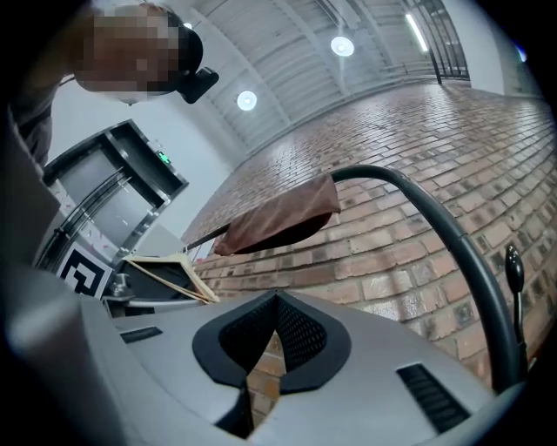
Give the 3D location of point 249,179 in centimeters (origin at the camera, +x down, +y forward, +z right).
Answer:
(-55.2, 161.2, -37.4)

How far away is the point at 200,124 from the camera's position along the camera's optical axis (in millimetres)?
2909

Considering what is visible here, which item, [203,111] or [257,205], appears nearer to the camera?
[257,205]

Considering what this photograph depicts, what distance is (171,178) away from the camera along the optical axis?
209.0cm

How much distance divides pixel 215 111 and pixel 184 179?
279.3 cm

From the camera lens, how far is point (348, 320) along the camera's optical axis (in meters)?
0.06

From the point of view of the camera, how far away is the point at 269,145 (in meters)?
3.21

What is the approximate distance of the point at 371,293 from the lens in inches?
9.43

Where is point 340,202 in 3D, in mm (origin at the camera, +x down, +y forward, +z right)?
(-76, 479, 243)

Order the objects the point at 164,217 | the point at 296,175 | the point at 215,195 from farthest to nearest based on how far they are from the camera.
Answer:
the point at 215,195 → the point at 164,217 → the point at 296,175

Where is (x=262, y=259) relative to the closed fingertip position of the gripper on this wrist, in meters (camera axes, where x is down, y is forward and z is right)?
(0.097, 0.409, -0.058)

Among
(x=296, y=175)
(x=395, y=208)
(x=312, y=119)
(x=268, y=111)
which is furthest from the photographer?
(x=268, y=111)

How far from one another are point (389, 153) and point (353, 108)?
6.372ft

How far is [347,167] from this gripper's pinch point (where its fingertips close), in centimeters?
24.6

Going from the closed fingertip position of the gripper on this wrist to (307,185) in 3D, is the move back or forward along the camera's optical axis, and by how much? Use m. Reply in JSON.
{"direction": "forward", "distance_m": 0.134}

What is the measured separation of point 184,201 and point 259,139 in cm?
303.1

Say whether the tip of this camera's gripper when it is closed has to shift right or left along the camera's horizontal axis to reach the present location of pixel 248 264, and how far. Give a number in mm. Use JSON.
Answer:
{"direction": "left", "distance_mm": 122}

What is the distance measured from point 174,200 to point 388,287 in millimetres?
2836

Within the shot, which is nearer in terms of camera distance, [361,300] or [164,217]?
[361,300]

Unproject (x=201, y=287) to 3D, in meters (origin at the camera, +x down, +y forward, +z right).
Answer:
(0.272, 0.462, -0.318)

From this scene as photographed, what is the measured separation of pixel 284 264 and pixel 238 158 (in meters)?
4.26

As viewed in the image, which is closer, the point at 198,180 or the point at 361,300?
the point at 361,300

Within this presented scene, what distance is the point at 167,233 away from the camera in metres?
1.06

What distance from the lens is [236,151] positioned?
377.1cm

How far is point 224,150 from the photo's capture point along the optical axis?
357.0 cm

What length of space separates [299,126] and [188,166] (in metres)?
2.75

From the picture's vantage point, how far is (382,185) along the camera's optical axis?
40.5 centimetres
